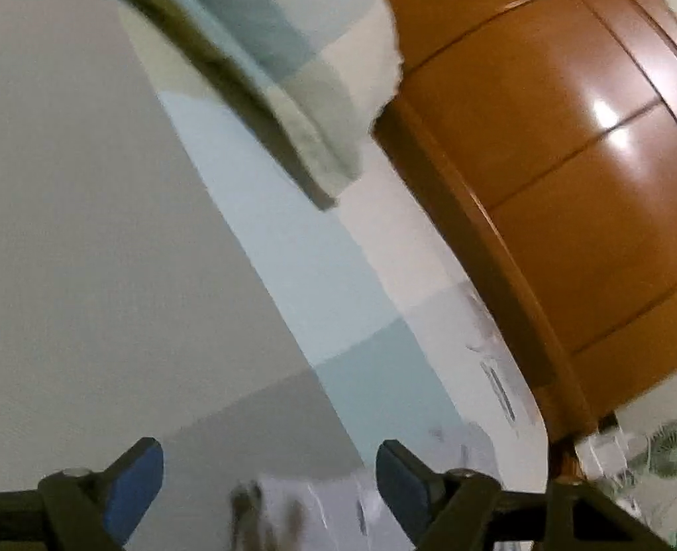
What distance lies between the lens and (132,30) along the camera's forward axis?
374 mm

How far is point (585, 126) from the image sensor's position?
0.702 meters

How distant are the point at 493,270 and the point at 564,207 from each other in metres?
0.156

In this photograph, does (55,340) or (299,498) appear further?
(299,498)

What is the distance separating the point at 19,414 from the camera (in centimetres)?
15.0

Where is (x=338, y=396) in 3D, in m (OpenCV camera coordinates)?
(0.000, 0.079, 0.318)

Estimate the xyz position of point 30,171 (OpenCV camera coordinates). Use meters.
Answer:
(-0.154, -0.058, 0.214)

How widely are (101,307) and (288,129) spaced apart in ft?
0.892

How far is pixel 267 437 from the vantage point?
0.809 feet

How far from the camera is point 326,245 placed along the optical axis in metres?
0.426

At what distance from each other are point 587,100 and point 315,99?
52.2 centimetres

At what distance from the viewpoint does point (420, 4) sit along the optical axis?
77.7 centimetres

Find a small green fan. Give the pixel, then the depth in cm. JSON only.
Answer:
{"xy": [674, 449], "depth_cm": 69.4}

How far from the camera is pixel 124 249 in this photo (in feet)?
0.786

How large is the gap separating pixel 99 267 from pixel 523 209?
0.666 m

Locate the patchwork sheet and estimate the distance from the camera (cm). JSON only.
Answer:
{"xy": [10, 250], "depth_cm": 18.4}

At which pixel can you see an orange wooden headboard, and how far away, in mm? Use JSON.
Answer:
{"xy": [573, 149], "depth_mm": 709}

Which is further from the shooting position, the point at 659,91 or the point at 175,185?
the point at 659,91

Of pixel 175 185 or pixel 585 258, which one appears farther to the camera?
pixel 585 258

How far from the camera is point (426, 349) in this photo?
47.1 cm
